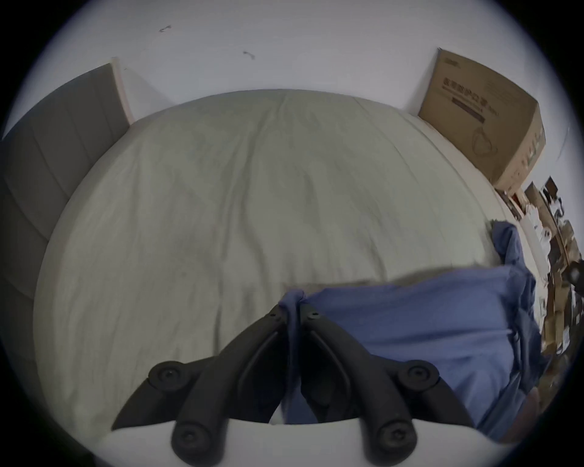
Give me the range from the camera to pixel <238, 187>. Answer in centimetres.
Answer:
The camera is 18.4 centimetres from pixel <238, 187>.
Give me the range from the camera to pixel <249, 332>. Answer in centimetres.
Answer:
The camera is 7.4 centimetres from pixel <249, 332>.
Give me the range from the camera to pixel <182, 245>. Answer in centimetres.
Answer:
The camera is 14.0 centimetres from pixel <182, 245>.
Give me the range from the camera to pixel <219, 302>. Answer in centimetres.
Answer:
The camera is 11.8 centimetres from pixel <219, 302>.
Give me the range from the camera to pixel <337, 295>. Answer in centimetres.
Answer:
The camera is 13.0 centimetres from pixel <337, 295>.
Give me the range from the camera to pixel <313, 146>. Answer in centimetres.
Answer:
The camera is 24.5 centimetres from pixel <313, 146>.
